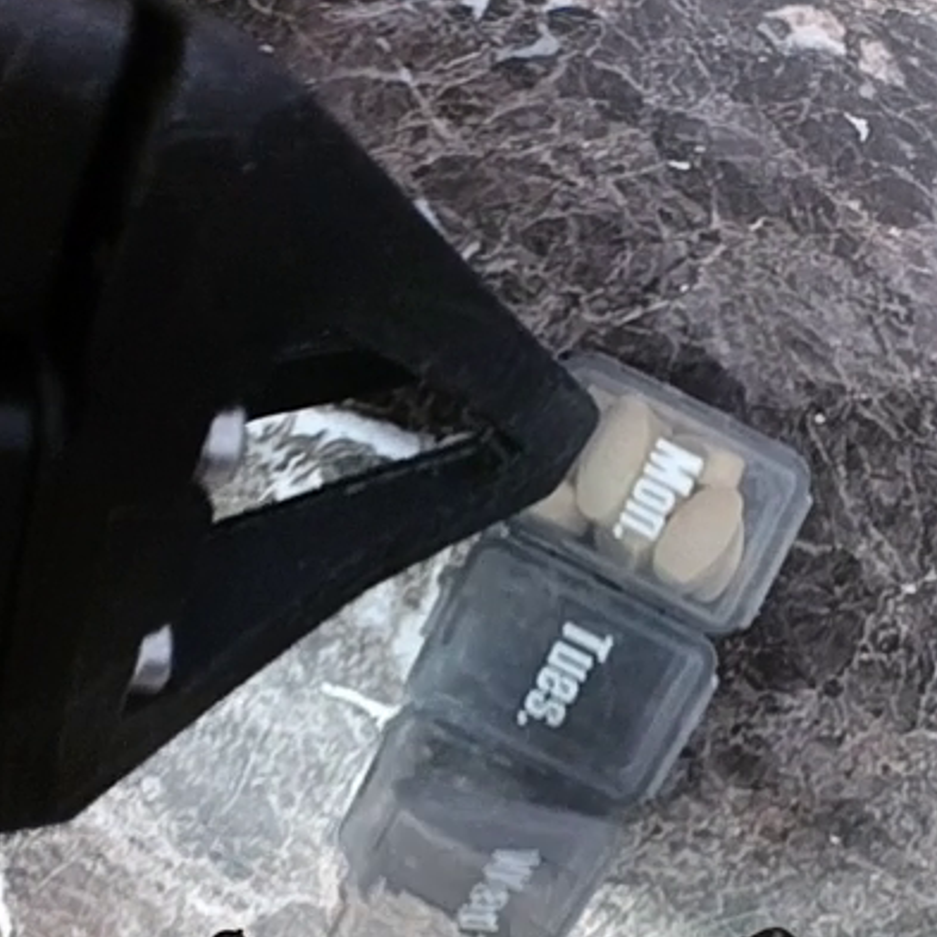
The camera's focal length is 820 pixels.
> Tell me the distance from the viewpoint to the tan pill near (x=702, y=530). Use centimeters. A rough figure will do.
11 centimeters
